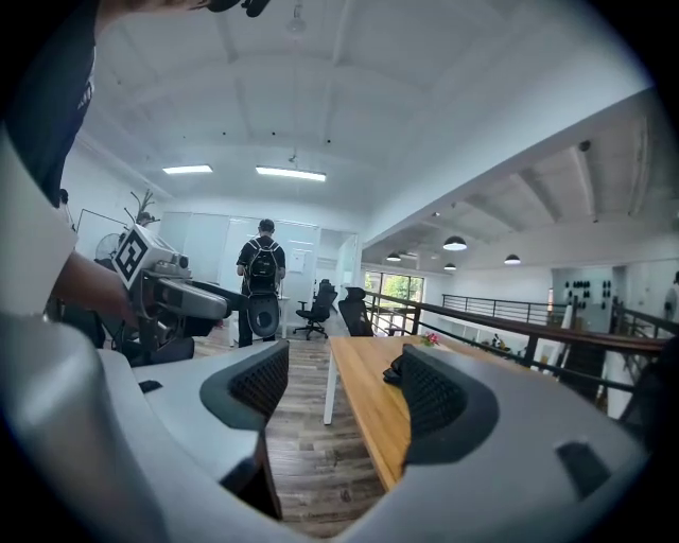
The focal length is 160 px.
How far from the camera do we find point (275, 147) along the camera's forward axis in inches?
101.76

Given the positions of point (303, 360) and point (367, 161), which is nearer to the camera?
point (303, 360)

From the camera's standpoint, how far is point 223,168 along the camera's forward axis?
2951 mm

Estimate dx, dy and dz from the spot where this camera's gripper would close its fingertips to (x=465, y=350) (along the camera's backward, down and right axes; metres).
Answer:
(-0.752, 0.507, 0.836)

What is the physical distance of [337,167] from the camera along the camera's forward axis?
10.081 ft

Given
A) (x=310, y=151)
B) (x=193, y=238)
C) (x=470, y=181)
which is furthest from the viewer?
(x=193, y=238)

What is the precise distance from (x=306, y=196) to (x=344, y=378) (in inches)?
151.24

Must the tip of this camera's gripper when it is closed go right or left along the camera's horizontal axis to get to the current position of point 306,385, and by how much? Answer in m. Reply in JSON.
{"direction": "left", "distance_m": 0.385}

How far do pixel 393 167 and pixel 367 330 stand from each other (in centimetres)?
288.4

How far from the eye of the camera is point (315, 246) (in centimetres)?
364.4

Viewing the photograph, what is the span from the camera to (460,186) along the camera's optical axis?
1.212 m

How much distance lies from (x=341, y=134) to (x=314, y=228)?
2041mm

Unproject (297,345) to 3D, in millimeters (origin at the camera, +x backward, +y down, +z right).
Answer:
(-2478, 1296, -752)

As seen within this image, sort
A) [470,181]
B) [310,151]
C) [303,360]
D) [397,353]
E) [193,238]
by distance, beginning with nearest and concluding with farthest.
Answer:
1. [397,353]
2. [470,181]
3. [303,360]
4. [310,151]
5. [193,238]

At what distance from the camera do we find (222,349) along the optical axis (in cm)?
181.2

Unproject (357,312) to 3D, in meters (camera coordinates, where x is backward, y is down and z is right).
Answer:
(-1.875, 0.534, 0.172)

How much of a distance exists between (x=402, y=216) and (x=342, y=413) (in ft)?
8.178

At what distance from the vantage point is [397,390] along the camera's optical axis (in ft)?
1.686

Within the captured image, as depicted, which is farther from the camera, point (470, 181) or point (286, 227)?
point (286, 227)

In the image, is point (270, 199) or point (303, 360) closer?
point (303, 360)

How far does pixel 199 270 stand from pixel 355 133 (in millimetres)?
4360

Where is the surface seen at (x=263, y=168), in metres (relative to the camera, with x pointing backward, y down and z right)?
(-2.161, -1.587, -1.255)

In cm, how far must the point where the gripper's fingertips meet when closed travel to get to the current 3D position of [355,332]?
172.9

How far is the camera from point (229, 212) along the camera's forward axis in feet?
10.590

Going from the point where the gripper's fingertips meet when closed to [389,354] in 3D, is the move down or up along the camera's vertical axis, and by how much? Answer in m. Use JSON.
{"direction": "down", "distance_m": 0.451}

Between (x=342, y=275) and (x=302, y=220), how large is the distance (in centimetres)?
165.7

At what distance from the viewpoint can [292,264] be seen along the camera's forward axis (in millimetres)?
3487
